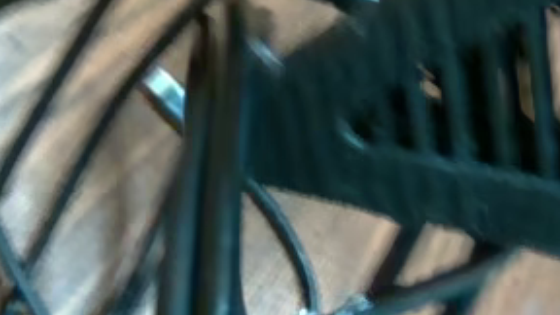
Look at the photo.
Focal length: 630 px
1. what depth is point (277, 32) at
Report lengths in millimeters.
233 millimeters
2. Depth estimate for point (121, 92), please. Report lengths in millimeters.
197 millimeters
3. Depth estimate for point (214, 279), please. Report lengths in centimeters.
7.1 centimeters
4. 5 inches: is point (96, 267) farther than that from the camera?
yes
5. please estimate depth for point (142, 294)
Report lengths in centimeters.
19.3 centimeters
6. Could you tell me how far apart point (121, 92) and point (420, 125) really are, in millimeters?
135 millimeters
